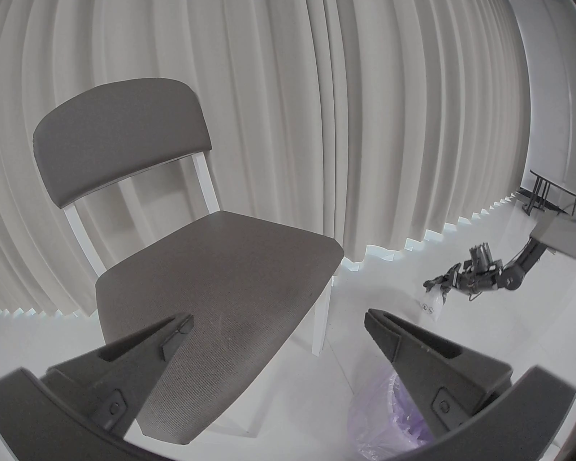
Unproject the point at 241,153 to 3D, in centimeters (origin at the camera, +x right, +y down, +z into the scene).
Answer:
(-15.3, -25.8, 58.1)

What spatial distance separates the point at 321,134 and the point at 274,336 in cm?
54.4

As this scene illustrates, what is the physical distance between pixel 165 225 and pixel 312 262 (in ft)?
1.714

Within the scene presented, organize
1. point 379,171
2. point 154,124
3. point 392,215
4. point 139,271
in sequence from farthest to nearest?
point 392,215 → point 379,171 → point 154,124 → point 139,271

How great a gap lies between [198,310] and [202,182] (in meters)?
0.375

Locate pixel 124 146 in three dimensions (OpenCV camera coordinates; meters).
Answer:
(-0.330, -0.169, 0.274)

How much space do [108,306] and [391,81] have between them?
3.364 ft

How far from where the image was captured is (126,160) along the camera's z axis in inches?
11.28

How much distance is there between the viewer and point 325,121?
0.510 metres

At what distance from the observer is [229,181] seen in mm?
565

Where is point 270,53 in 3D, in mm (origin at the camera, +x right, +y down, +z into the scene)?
(-40, -506, 404)

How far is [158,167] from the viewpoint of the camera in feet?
1.582

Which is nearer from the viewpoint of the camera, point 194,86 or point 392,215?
point 194,86

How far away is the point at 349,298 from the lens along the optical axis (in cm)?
74.0

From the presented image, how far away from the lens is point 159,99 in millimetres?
308

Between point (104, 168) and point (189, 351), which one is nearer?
point (189, 351)

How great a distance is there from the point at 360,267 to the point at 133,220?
0.996 m

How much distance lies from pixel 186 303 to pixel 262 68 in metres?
0.562

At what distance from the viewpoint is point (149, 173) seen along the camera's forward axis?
46.1 cm

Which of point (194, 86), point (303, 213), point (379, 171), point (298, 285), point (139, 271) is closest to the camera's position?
point (298, 285)

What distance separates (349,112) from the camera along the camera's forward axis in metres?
0.591

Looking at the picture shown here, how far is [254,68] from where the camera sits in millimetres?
399

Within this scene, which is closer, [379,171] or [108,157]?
[108,157]
